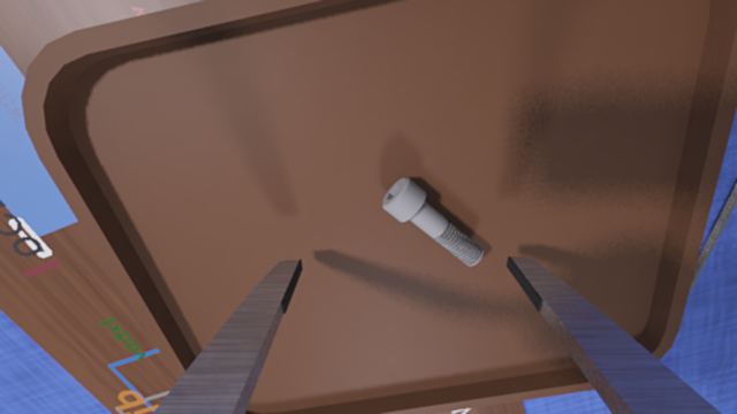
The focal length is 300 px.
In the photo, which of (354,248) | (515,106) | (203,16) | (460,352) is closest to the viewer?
(203,16)

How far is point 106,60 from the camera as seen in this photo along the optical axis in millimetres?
107

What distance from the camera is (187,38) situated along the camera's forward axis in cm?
10.5

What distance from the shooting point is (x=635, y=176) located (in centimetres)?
12.7

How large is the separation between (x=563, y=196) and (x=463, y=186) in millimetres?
44

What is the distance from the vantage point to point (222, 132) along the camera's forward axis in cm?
11.7

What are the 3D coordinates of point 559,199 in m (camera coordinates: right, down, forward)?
(0.082, -0.003, 0.131)

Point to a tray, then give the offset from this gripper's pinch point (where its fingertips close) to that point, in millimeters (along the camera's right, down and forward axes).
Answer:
(365, 106), offset (-15, -61, -8)

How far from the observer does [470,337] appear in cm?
16.0

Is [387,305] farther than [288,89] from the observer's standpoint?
Yes

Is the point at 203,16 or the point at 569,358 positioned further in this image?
the point at 569,358

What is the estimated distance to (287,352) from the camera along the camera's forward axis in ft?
0.53

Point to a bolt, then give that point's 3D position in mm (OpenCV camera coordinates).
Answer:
(430, 220), at (24, 5, 120)

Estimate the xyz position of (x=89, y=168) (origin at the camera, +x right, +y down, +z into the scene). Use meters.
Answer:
(-0.112, -0.015, 0.122)

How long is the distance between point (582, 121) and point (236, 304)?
0.17 metres

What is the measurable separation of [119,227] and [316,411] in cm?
14.1

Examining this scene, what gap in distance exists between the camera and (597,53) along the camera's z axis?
0.11 meters

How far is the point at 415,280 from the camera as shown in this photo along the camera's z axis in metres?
0.14

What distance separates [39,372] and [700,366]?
1.246 feet
